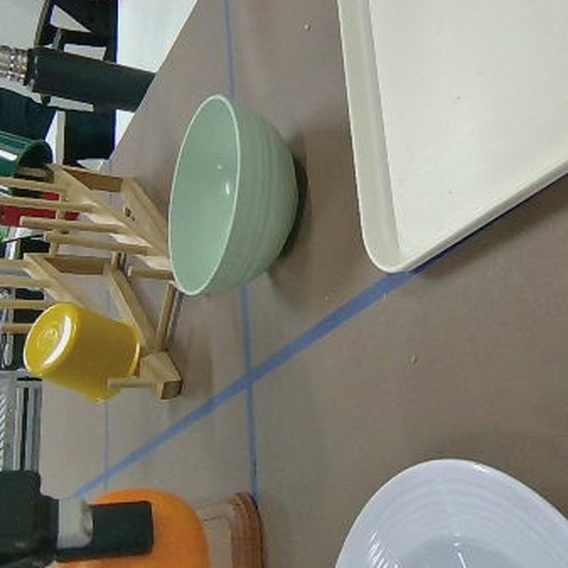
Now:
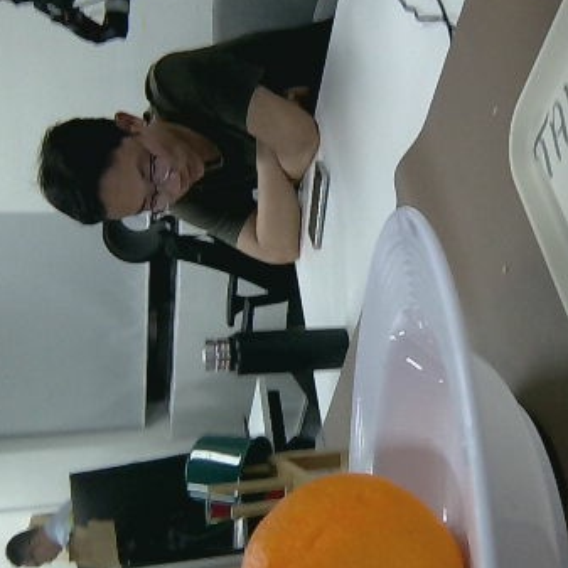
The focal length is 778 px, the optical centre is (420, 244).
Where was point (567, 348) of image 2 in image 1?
[338, 103]
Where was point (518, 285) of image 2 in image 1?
[315, 43]
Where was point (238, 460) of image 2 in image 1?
[14, 158]
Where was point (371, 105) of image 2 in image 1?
out of view
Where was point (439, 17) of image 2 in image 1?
out of view
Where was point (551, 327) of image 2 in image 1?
[333, 84]
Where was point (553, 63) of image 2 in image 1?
out of view
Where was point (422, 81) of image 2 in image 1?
out of view
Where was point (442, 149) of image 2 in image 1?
out of view
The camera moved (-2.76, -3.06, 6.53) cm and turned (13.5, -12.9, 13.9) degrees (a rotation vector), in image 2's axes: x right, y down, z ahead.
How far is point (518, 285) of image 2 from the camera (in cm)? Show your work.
Same point in image 1: (315, 43)
Lens distortion: small
Without the rotation = (315, 43) rotated by (-13.5, 12.9, -13.9) degrees = (469, 239)
Parallax in x = 469 - 518 = -49 px
Pixels from centre = 469 - 420 = 49 px
Depth = (focal length * move right - pixels from centre * move ahead) / parallax = (778 * (-2.76) - 49 * 6.53) / (-49) = (-2147.28 - 319.97) / (-49) = -2467.25 / (-49) = 50.4 cm
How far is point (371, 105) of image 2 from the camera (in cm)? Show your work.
Same point in image 1: out of view, so can't triangulate
Estimated depth: about 107.4 cm
